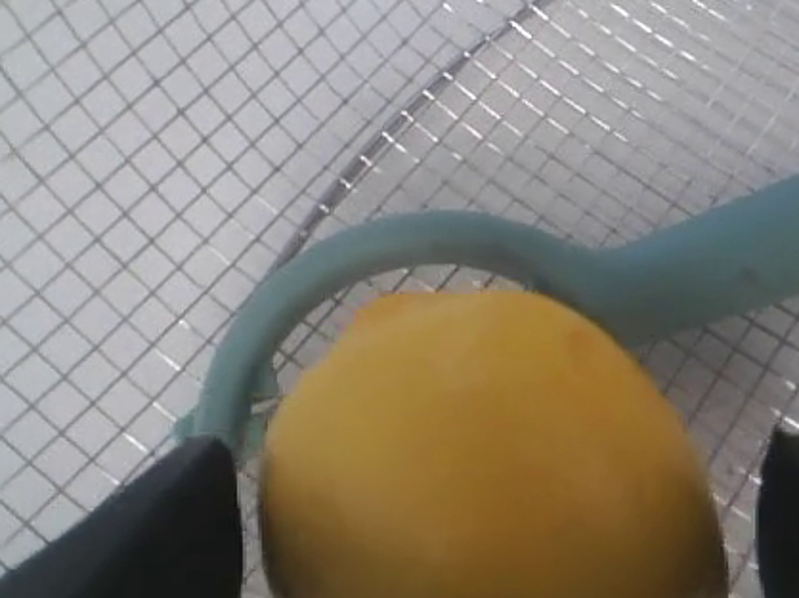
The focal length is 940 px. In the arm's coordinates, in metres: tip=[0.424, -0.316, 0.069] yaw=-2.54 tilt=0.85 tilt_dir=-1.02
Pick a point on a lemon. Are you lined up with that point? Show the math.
Lemon: pixel (494, 541)
Spot straight below the gripper: (501, 502)
Offset right in the picture ~ -0.002 m
Offset up in the picture ~ -0.011 m
Picture right, in the arm's axes = (cos(yaw), sin(yaw)) = (cos(-2.54), sin(-2.54)) = (-0.824, -0.566)
Picture up, in the arm's axes = (-sin(yaw), cos(yaw)) = (0.566, -0.824)
Move = offset right * picture right + offset up * picture up = -0.002 * (-0.824, -0.566) + (-0.011) * (0.566, -0.824) = (-0.005, 0.010) m
Goal = tip + move = (0.424, -0.316) + (-0.005, 0.010) = (0.419, -0.306) m
Distance to move = sqrt((-0.005)**2 + 0.010**2) = 0.011 m
Lined up (within 0.02 m)? 0.011 < 0.02, so yes
